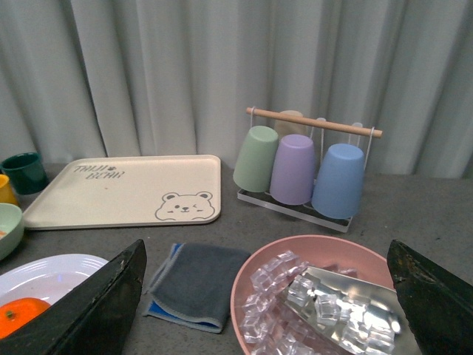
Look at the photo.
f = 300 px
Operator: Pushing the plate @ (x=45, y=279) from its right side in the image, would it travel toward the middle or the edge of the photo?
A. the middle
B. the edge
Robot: B
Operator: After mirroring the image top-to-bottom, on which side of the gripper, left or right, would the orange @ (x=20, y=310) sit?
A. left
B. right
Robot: A
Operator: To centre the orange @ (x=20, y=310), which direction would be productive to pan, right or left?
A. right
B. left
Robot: B
